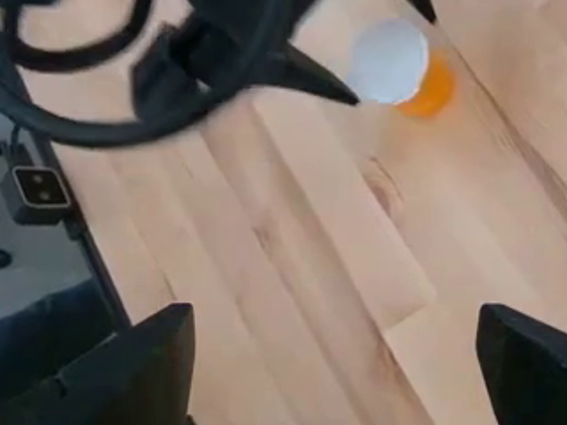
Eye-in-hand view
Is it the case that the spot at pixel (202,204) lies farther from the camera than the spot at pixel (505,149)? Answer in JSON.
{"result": true}
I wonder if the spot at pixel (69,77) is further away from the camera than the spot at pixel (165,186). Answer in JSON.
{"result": true}
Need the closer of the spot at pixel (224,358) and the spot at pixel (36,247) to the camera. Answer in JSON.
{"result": "spot at pixel (224,358)"}
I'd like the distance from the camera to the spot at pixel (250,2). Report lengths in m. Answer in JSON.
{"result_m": 0.184}
